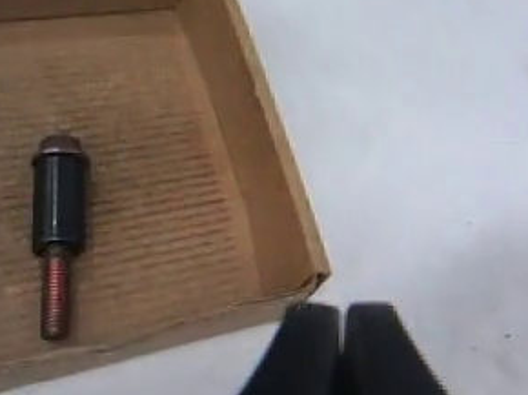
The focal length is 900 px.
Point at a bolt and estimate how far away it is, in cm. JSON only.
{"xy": [60, 164], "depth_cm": 32.7}
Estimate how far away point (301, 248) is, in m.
0.319
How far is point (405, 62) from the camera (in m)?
0.433
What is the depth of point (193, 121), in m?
0.373
